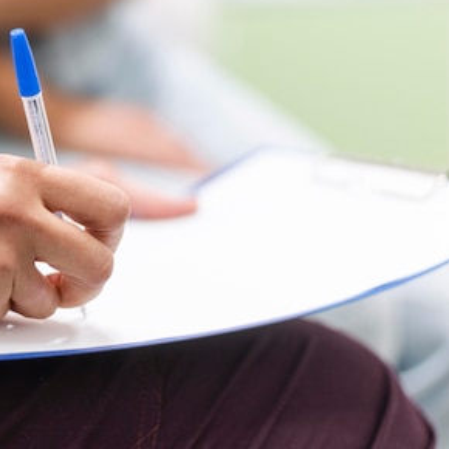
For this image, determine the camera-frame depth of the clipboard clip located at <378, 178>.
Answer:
99.0 centimetres
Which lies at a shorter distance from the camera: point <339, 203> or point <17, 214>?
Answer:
point <17, 214>
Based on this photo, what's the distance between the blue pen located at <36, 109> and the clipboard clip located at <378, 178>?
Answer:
25.8 centimetres
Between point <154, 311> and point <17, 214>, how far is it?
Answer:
11.4 centimetres
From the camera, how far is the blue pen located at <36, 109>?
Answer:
85.1 centimetres
